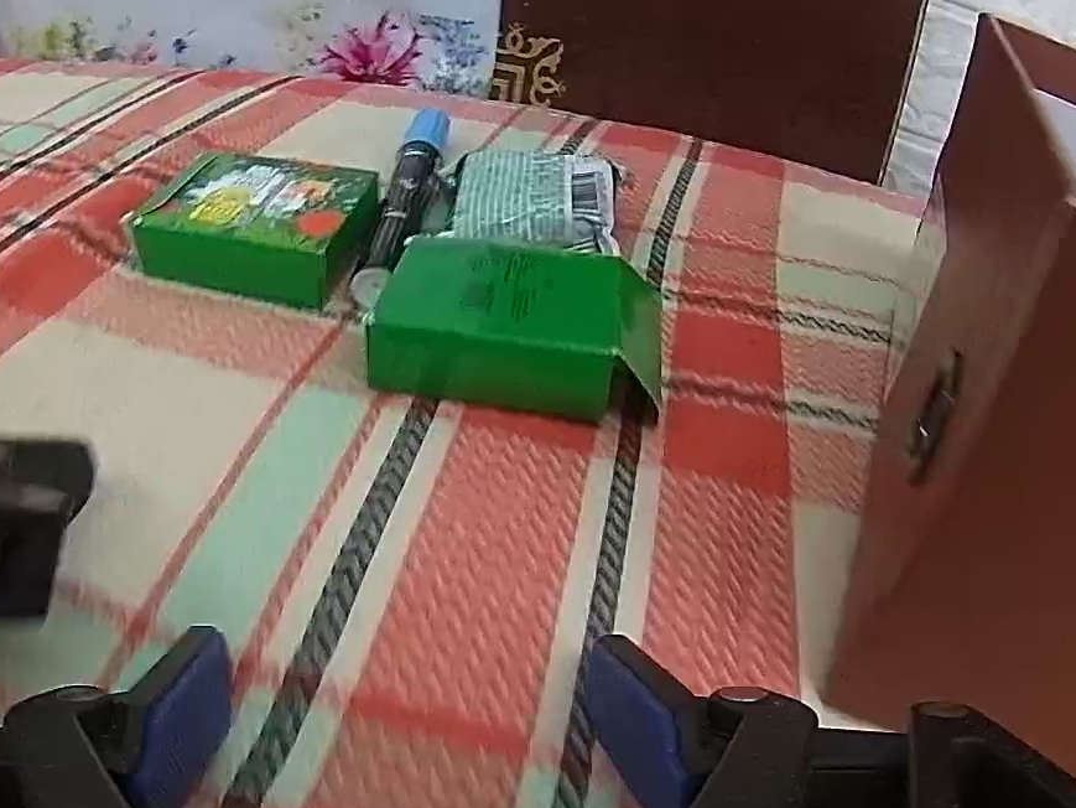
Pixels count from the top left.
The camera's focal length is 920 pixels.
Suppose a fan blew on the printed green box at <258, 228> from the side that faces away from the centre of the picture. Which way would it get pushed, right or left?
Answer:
Right
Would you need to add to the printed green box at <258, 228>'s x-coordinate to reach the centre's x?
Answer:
Yes
